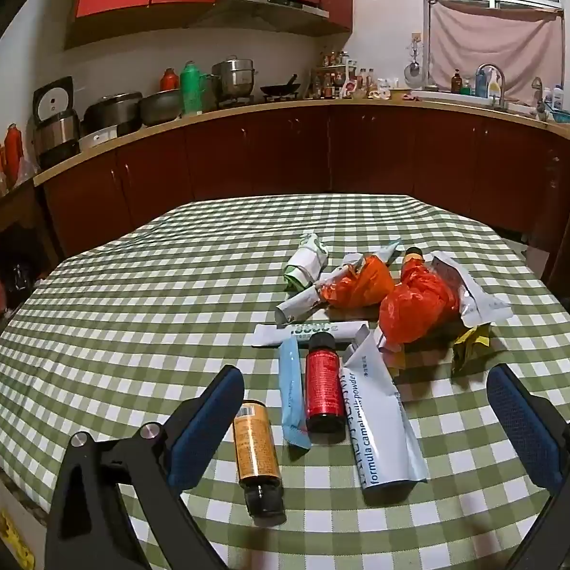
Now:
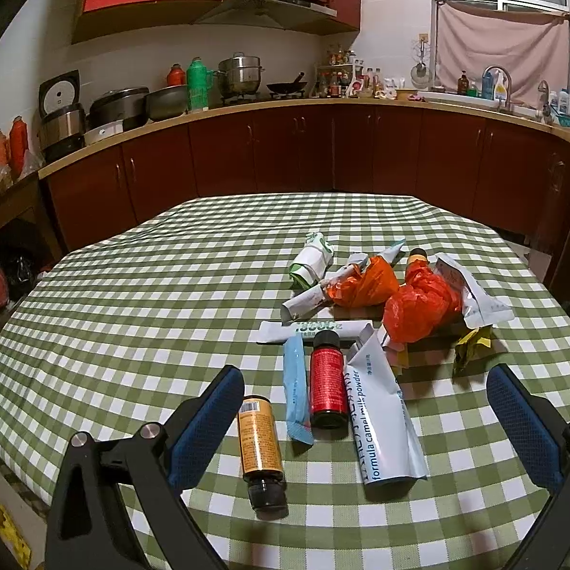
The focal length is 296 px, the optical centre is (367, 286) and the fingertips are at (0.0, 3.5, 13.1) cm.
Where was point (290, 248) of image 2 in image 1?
[285, 249]
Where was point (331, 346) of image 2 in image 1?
[327, 348]
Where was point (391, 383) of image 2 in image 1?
[389, 385]
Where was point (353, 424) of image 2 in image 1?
[350, 428]
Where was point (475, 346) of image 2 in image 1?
[474, 345]
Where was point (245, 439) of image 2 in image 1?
[241, 444]
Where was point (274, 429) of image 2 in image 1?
[270, 434]
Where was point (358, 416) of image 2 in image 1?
[355, 419]
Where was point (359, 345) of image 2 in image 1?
[355, 346]
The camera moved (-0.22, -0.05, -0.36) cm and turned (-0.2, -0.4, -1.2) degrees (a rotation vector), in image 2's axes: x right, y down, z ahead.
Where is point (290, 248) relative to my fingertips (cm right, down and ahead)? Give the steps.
Match in image 1: (285, 249)
Lens distortion: small
With the camera's turn undone = (285, 249) rotated by (0.2, 0.4, 1.2) degrees = (288, 246)
Disparity in x = 288 - 290 = -2 px, too small to triangulate
Depth ≈ 35.1 cm
Right of the camera ≈ -9.3 cm
Down from the camera ≈ -4.7 cm
From the fingertips = (right, down, depth) - fingertips = (-9.3, -4.7, 35.1) - (0.0, 3.5, 13.1) = (-9.3, -8.2, 22.0) cm
Would the fingertips close on that exact spot? no
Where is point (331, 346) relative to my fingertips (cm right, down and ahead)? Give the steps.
Match in image 1: (327, 348)
Lens distortion: small
With the camera's turn undone = (327, 348) rotated by (0.2, 0.4, 1.2) degrees = (328, 346)
Disparity in x = 328 - 331 = -3 px, too small to triangulate
Depth ≈ 21.2 cm
Right of the camera = (x - centre x) · depth / focal length = (331 - 367) · 21.2 / 296 = -2.6 cm
Down from the camera = (y - centre y) · depth / focal length = (346 - 286) · 21.2 / 296 = 4.3 cm
From the fingertips = (right, down, depth) - fingertips = (-2.6, 4.3, 21.2) - (0.0, 3.5, 13.1) = (-2.6, 0.8, 8.1) cm
Would the fingertips close on that exact spot? no
